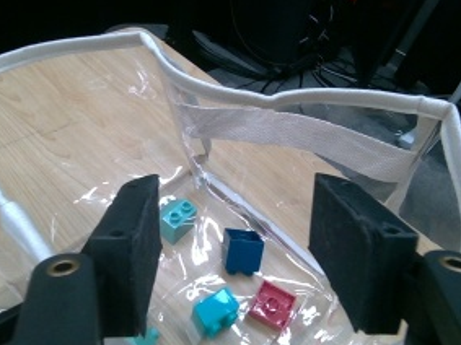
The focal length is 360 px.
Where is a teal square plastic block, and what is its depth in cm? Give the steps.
Position in the image: (215, 310)
Endpoints: (196, 326), (235, 299)
Span in the image = √((235 − 196)² + (326 − 299)²) = 47 px
True span ≈ 3.7 cm
Depth = focal length × true span ÷ span in the image = 360 × 3.7 ÷ 47 = 28.3 cm
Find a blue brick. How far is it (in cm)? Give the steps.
Position in the image: (243, 244)
Endpoints: (243, 230), (243, 272)
Span in the image = 272 − 230 = 42 px
True span ≈ 3.7 cm
Depth = focal length × true span ÷ span in the image = 360 × 3.7 ÷ 42 = 31.7 cm
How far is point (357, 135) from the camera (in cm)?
22.5
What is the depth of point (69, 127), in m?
0.41
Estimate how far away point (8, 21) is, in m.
1.25
